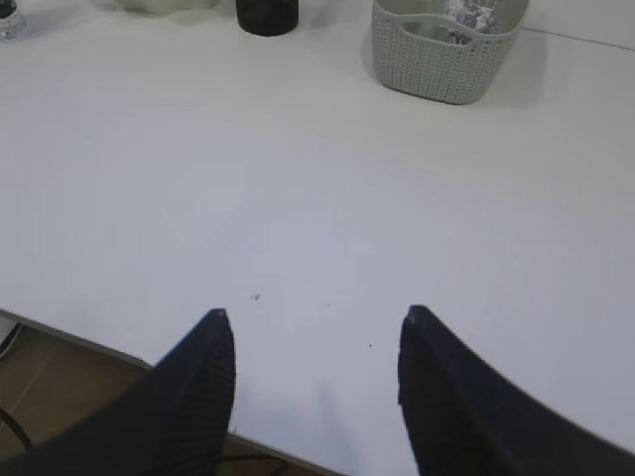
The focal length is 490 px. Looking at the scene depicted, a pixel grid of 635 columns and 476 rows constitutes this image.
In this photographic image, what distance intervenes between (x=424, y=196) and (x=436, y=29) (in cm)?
20.8

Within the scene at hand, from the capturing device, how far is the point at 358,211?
17.23 inches

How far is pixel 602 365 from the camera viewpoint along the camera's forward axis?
0.354 m

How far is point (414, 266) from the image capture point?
0.402 meters

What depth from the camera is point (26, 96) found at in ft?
1.719

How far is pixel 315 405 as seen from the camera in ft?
1.080

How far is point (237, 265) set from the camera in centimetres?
39.7

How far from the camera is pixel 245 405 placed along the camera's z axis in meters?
0.328

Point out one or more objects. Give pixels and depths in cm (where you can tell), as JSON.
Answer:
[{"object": "basket", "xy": [442, 59], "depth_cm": 49.5}, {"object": "pen holder", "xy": [265, 15]}]

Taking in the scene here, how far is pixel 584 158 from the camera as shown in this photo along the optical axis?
49.2 centimetres

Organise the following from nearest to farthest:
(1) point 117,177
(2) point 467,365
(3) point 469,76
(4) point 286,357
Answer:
(2) point 467,365, (4) point 286,357, (1) point 117,177, (3) point 469,76

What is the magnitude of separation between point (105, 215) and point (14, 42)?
32.2 centimetres

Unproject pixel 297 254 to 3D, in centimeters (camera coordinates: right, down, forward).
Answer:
(-1.9, 3.0, 40.6)

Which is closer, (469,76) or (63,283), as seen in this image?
(63,283)

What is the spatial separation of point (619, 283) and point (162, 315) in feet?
1.193

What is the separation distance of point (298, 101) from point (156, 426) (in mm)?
490

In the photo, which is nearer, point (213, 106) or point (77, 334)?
point (77, 334)

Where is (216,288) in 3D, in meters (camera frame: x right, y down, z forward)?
(-0.081, 0.055, 0.383)
